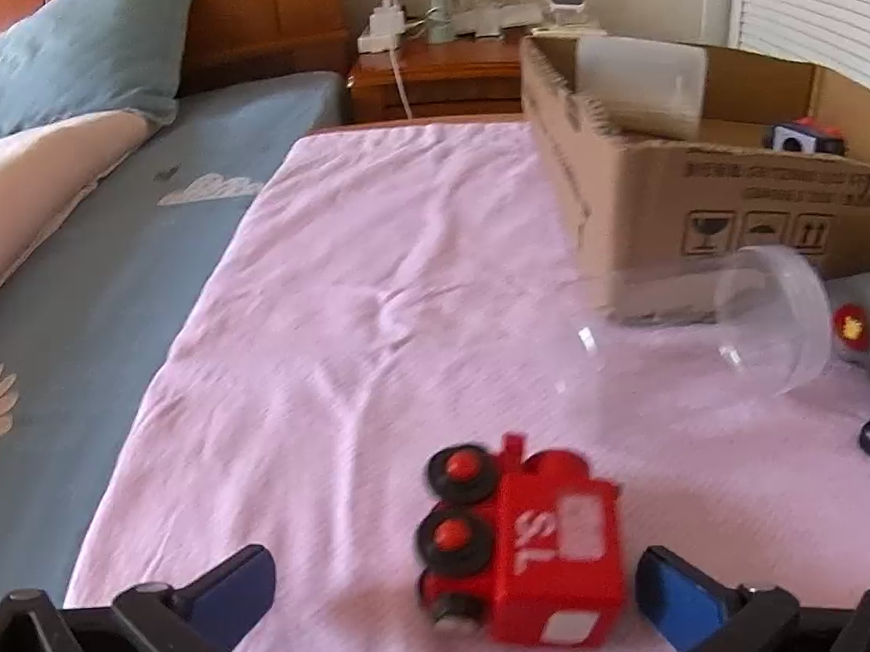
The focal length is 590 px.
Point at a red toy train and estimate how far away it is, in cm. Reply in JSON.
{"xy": [518, 550], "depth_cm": 12.9}
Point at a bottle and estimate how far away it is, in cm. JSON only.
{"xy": [487, 23], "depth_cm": 91.8}
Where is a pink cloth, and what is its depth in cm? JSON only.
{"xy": [387, 309], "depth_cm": 24.1}
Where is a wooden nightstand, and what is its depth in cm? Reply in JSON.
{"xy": [465, 76], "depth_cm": 78.9}
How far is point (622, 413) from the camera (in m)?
0.194
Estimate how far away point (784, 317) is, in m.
0.172
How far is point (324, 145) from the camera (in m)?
0.393
